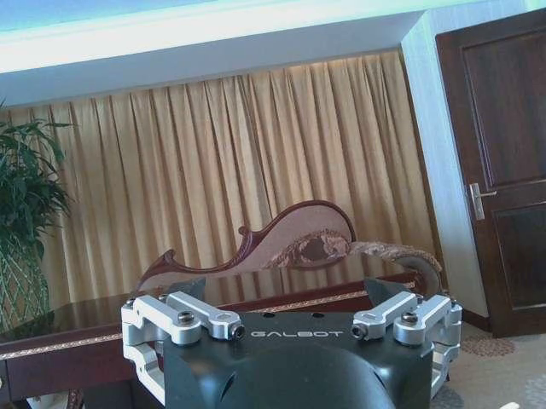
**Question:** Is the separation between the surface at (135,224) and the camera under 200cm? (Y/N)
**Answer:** N

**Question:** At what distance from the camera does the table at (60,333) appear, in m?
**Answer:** about 0.858m

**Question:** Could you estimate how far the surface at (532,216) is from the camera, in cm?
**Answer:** about 204.4cm

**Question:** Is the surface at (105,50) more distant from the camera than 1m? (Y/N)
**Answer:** Y

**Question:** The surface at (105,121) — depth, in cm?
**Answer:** about 298.0cm

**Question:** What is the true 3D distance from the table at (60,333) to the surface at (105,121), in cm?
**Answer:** about 256.2cm

